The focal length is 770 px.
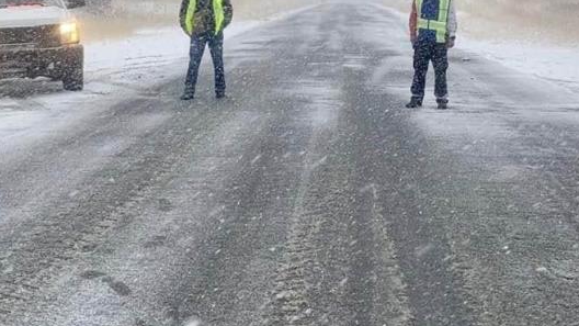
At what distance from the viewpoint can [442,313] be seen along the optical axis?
3619 mm

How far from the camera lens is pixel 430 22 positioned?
973cm

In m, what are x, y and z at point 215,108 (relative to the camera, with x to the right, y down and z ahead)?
(-0.93, -0.70, 9.88)

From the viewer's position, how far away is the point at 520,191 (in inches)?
229

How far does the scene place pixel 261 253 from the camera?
14.7 ft

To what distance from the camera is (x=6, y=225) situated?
518cm

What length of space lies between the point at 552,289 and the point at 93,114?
7.02m

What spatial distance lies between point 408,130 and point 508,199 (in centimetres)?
279

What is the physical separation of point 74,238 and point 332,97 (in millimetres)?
6342

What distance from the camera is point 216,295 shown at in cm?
390

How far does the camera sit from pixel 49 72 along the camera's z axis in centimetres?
1156

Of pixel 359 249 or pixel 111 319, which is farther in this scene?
pixel 359 249

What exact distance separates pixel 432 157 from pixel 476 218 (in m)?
1.89

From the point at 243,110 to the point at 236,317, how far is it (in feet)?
20.3

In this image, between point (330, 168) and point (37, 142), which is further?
point (37, 142)

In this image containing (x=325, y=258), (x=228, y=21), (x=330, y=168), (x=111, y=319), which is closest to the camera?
(x=111, y=319)

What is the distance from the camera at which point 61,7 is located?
12.4 meters

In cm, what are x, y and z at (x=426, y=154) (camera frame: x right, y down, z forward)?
(127, -8, 709)

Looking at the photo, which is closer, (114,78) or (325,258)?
(325,258)

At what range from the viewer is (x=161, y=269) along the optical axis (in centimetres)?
428

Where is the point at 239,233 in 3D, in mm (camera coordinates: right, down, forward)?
(-308, 438, 4870)

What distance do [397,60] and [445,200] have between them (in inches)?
433

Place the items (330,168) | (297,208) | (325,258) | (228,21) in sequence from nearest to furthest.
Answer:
1. (325,258)
2. (297,208)
3. (330,168)
4. (228,21)
